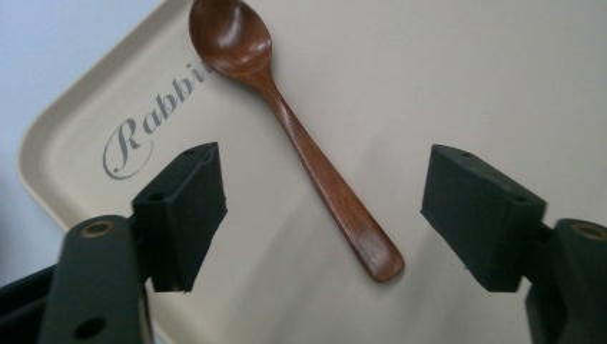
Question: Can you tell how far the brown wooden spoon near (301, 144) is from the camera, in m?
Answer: 0.153 metres or so.

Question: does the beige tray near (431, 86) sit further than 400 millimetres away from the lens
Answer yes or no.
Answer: No.

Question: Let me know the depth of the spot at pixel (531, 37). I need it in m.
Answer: It's about 0.162 metres away.

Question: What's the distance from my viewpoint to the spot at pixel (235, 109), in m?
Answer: Roughly 0.171 metres.

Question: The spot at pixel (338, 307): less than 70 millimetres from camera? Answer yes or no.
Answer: No.

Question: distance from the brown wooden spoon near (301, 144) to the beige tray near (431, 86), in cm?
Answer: That's roughly 7.3 centimetres.

